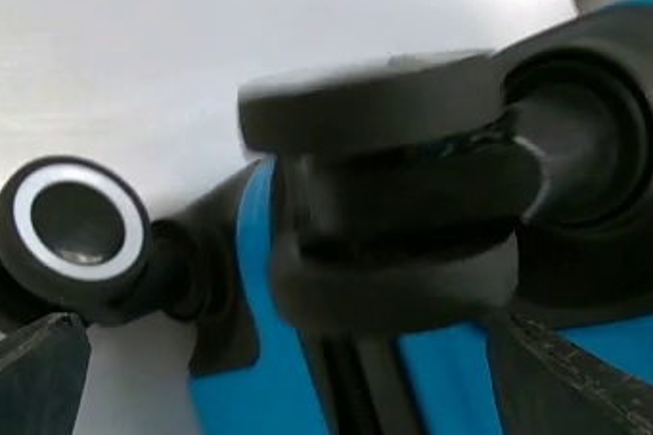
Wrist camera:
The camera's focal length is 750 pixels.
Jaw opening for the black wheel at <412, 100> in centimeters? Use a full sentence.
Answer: Edge to edge, the black wheel at <412, 100> spans 1.5 centimeters.
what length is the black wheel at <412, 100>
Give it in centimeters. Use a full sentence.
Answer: The estimated length of the black wheel at <412, 100> is 5.1 centimeters.
